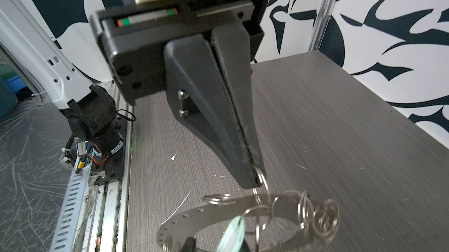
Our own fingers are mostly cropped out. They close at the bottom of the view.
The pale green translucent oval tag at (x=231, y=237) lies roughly 0.014m from the fingertips.
